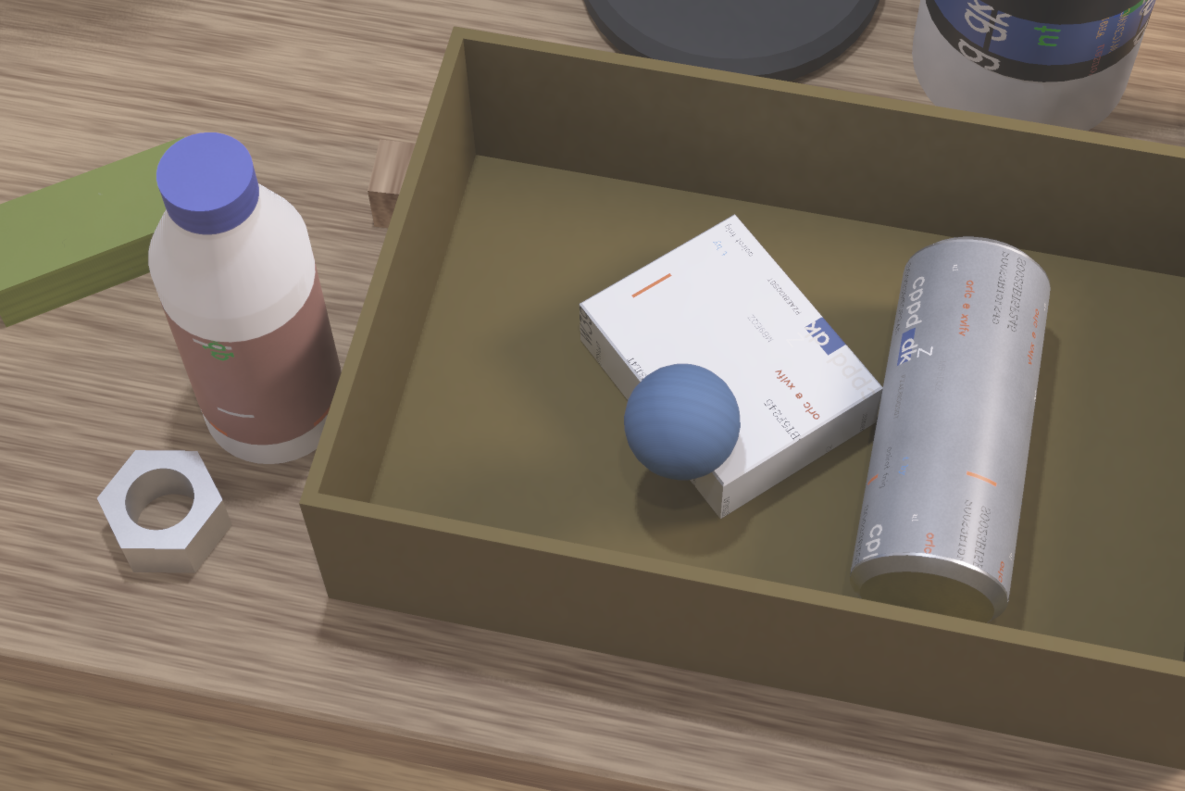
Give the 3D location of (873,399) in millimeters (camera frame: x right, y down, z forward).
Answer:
(100, 1, 740)

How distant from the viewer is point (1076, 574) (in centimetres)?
72.9

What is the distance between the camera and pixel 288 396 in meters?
0.722

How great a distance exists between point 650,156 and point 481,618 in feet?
0.644

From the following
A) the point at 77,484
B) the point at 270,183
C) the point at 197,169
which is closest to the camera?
the point at 197,169

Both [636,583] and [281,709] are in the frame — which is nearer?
[636,583]

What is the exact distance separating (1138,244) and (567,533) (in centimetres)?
24.1

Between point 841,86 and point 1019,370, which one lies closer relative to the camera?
point 1019,370

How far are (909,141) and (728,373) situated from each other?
0.357 ft

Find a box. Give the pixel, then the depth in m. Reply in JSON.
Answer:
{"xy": [744, 344], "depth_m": 0.746}

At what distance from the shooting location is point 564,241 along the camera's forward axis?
0.801 m

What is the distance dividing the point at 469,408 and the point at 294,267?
11.4 cm

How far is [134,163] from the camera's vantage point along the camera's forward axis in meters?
0.797

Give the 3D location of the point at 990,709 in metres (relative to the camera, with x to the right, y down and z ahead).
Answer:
(0.132, 0.104, 0.688)

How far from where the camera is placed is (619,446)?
75.7 cm

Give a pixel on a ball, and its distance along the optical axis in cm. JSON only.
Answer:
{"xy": [682, 421], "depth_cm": 68.9}

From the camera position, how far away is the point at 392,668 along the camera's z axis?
0.719 m

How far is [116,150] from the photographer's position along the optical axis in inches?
32.65

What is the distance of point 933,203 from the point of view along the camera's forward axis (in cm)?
78.3
